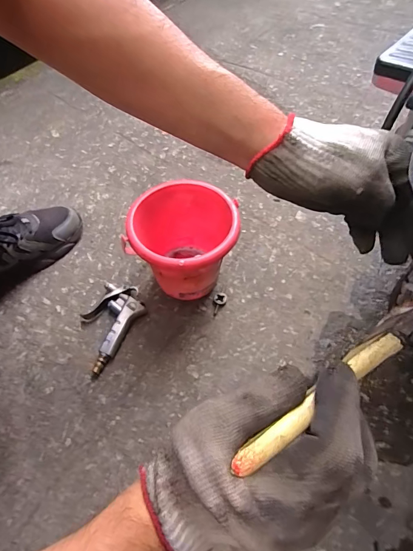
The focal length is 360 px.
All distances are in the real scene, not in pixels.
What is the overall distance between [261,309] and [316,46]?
0.904 m

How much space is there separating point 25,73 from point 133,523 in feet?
3.952

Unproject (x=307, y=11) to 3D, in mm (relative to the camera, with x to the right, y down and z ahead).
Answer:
(349, -910, 1172)

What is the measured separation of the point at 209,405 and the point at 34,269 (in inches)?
19.01

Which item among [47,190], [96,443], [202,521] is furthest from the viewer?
[47,190]

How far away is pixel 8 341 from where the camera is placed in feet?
1.741

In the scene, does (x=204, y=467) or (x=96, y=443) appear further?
(x=96, y=443)

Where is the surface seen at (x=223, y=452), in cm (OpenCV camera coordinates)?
(0.8, 9.2, 20.4)

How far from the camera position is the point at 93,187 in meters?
0.704

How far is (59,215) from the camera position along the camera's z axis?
23.62 inches

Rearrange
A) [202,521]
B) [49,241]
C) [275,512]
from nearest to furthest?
[275,512]
[202,521]
[49,241]

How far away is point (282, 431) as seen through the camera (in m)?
0.205

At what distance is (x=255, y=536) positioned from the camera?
19.6 cm

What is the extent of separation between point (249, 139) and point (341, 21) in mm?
1203

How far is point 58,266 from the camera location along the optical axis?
59.8cm

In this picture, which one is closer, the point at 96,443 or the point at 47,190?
the point at 96,443

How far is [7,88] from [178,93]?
0.978m

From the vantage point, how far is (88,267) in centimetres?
59.6

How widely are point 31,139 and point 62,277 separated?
44.4cm

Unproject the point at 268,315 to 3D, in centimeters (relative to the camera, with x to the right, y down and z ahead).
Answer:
(8.8, 5.5, 54.2)

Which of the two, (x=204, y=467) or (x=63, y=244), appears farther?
(x=63, y=244)

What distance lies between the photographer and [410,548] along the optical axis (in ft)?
1.332

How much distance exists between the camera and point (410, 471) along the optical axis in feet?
1.445
